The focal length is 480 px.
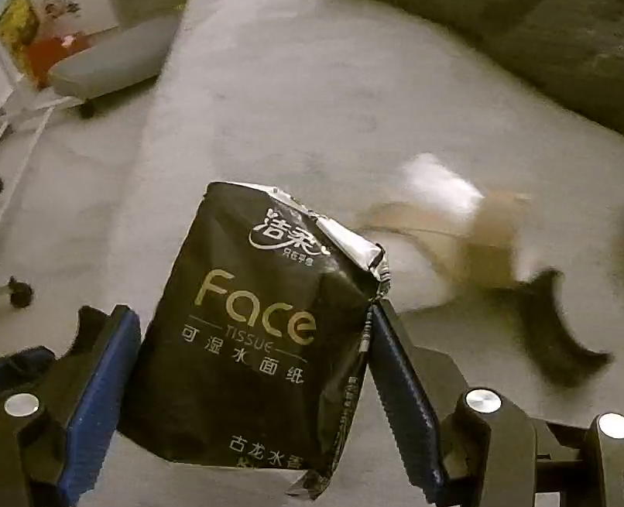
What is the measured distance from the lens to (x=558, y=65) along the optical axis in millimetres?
275

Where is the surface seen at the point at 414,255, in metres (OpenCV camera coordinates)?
(0.040, 0.001, 0.182)

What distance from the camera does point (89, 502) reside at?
169mm

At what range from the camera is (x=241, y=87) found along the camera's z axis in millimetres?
359

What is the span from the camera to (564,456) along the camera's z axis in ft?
0.230

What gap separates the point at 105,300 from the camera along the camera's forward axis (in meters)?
0.251

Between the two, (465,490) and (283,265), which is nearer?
(465,490)

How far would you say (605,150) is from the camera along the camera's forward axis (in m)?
0.253

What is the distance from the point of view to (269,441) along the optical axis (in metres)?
0.103

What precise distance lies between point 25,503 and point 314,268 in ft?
0.268

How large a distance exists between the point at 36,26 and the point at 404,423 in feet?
5.792

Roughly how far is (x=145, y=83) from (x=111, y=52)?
0.144m

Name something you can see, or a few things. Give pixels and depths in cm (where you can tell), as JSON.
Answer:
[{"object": "tan band", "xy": [447, 230]}, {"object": "bed", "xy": [292, 98], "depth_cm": 33.6}, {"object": "rack", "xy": [10, 190]}, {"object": "black tissue pack", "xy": [253, 330], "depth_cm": 10.7}, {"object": "dark curved scrap", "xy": [555, 338], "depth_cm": 18.4}]

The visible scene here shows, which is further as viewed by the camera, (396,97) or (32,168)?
(32,168)

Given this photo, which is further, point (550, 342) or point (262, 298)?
point (550, 342)

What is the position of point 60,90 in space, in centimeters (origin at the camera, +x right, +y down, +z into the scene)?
(-71.7, -45.2, 116.4)

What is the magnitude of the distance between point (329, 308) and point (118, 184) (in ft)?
3.217

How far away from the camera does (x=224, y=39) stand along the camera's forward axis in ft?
1.402
